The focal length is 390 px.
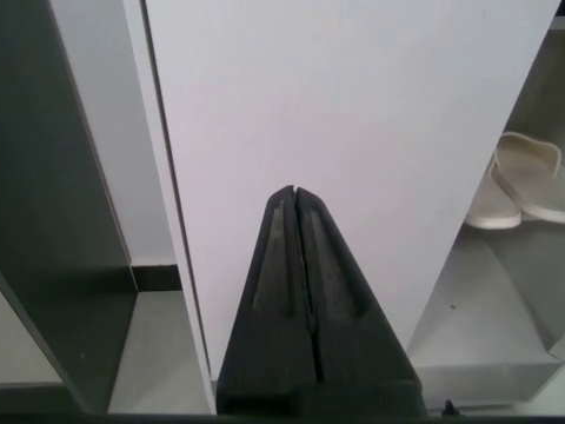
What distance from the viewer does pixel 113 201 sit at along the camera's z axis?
2.138 ft

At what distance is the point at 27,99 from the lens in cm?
41.2

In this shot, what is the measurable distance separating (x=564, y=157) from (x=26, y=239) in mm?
677

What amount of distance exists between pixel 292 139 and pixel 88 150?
40.4 cm

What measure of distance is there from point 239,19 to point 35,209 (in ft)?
1.09

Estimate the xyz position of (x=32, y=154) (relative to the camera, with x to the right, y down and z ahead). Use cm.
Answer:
(-27.7, -6.3, 42.1)

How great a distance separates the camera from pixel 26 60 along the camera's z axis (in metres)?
0.41

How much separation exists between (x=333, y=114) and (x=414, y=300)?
0.798 feet

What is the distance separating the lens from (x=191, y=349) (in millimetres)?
703

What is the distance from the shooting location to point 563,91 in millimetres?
556

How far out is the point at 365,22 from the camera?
0.797ft

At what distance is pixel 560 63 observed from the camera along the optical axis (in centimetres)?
56.4

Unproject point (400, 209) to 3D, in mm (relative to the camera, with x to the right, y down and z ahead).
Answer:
(100, -2, 342)

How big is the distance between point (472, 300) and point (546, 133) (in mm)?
269

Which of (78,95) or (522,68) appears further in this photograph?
(78,95)

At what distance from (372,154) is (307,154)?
50 mm

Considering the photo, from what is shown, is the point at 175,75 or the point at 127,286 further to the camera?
the point at 127,286

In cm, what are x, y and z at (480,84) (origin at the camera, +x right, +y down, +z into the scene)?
(13.4, -8.7, 27.4)

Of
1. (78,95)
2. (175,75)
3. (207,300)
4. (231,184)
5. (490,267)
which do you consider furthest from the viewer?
(490,267)

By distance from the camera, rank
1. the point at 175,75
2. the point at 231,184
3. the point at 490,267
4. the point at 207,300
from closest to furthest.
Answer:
the point at 175,75 → the point at 231,184 → the point at 207,300 → the point at 490,267

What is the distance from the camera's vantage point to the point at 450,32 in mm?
251

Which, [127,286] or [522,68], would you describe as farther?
[127,286]

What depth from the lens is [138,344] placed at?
0.71 m
